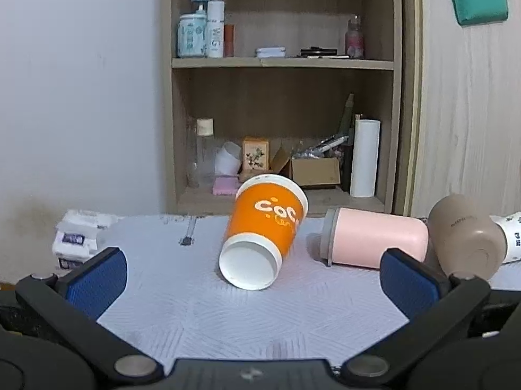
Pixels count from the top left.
Q: If a fog effect that thickens with distance were added to this image, which of the tan cup at pixel (x=467, y=243) or the tissue pack would stay more clearly visible?
A: the tan cup
Q: Which of the orange paper cup at pixel (x=263, y=235) or the tissue pack could be slid right, as the camera sees it, without getting any closer to the other?
A: the orange paper cup
Q: Sharing only one half of the picture, left or right, which half would mostly show the tissue pack?
A: left
Q: If the two were slid sideways, each keeping its distance from the camera, until they overlapped in the picture, which of the pink cup at pixel (x=377, y=238) or the tissue pack would be partly hidden?
A: the tissue pack
Q: Were the wrist camera rolled upside down about its lens axis, would the pink cup at pixel (x=377, y=238) show up to the right or left of the tan cup at pixel (x=467, y=243)?
A: right
Q: In a copy of this image mirrored top-to-bottom, is the orange paper cup at pixel (x=263, y=235) to the right or left of the tan cup at pixel (x=467, y=243)?
A: left
